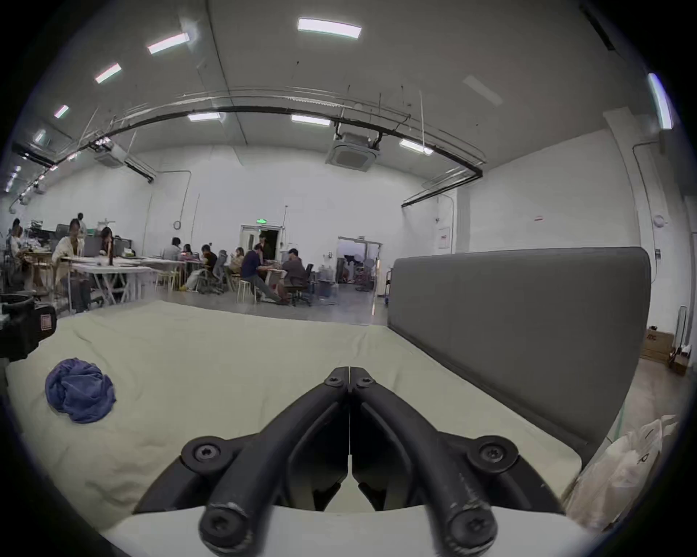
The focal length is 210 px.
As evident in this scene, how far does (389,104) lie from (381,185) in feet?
11.90

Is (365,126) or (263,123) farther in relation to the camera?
(263,123)

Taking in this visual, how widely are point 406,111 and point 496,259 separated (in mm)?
5723

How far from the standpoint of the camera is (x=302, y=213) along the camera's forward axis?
22.843ft

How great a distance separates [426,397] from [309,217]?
7139mm

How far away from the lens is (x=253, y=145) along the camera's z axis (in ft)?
20.55

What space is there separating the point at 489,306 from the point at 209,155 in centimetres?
925.2

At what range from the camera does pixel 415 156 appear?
20.875 ft

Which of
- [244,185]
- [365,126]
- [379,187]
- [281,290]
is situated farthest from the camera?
[379,187]

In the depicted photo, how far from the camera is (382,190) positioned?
24.840ft

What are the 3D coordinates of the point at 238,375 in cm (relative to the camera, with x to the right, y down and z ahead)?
(-35.7, 31.6, 56.0)

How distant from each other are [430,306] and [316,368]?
635 millimetres

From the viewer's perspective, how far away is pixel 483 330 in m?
0.63

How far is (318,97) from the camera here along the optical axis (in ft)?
12.70

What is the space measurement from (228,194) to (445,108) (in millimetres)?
7399

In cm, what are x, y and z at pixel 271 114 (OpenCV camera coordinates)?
(-231.9, -496.7, 466.8)

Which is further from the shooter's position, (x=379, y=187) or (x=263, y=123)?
(x=379, y=187)

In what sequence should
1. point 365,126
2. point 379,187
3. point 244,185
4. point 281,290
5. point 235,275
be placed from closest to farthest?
point 365,126 < point 281,290 < point 235,275 < point 244,185 < point 379,187

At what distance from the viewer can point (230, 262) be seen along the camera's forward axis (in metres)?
5.33

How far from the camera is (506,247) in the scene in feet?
17.81

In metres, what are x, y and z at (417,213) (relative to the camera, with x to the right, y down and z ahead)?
(2.868, -2.687, 7.965)

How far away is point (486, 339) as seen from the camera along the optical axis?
2.009 ft
